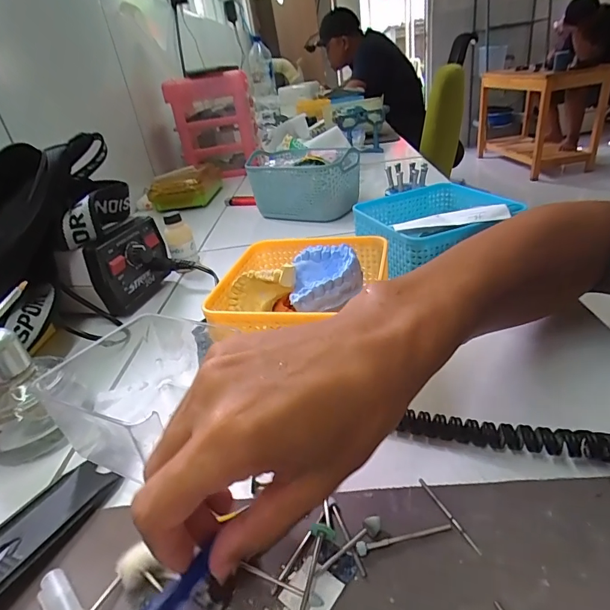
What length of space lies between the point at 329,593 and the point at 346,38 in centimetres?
248.8

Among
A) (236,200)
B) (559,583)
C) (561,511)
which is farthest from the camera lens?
(236,200)

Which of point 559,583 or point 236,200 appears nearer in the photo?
point 559,583

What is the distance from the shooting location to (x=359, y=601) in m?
0.181

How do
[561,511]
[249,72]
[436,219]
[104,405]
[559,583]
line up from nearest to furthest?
[559,583] → [561,511] → [104,405] → [436,219] → [249,72]

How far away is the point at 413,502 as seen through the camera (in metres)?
0.215

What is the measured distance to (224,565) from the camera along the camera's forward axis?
17.6 centimetres

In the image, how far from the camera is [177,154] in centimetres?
102.9

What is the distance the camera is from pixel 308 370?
0.543ft

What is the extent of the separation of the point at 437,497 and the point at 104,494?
0.191 m

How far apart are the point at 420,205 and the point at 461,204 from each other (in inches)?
1.81

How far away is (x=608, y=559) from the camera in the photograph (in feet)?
0.596

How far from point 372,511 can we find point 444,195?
380 mm

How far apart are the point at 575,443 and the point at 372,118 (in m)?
0.910

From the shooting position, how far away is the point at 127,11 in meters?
0.856

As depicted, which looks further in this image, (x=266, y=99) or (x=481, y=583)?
(x=266, y=99)

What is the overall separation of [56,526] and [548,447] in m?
0.274

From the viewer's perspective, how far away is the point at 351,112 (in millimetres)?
947

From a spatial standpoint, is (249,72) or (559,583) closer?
(559,583)

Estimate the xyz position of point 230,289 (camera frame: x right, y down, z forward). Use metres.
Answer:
(-0.062, -0.013, 0.342)

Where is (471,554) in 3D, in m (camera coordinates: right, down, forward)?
(0.077, 0.116, 0.190)

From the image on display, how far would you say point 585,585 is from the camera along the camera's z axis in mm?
175

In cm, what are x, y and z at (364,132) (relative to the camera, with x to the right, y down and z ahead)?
(14.2, -41.4, 98.3)
